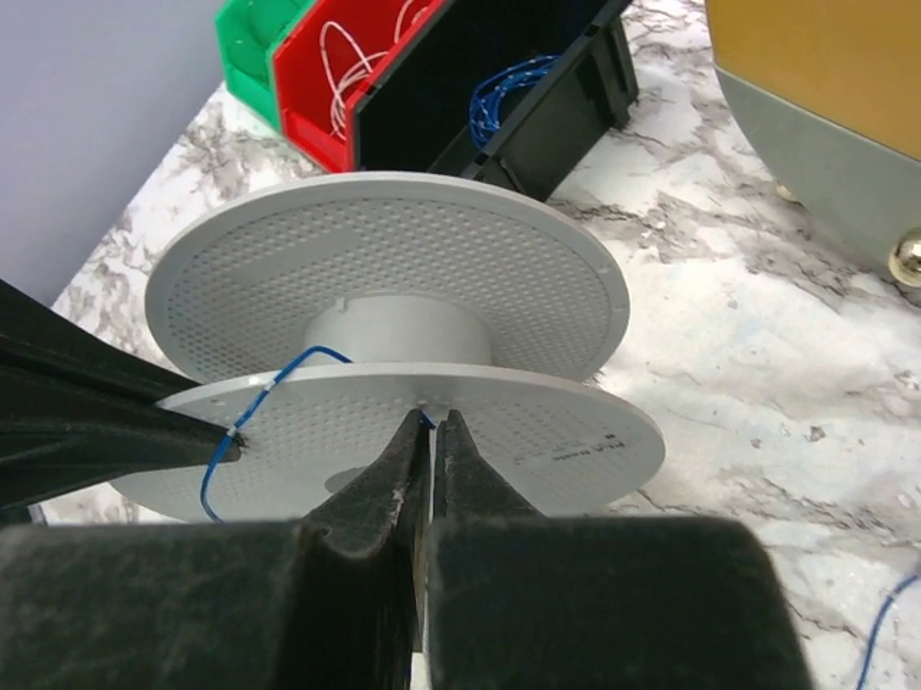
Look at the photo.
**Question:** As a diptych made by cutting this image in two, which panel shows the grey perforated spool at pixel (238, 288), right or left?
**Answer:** left

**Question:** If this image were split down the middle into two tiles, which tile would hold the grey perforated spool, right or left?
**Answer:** left

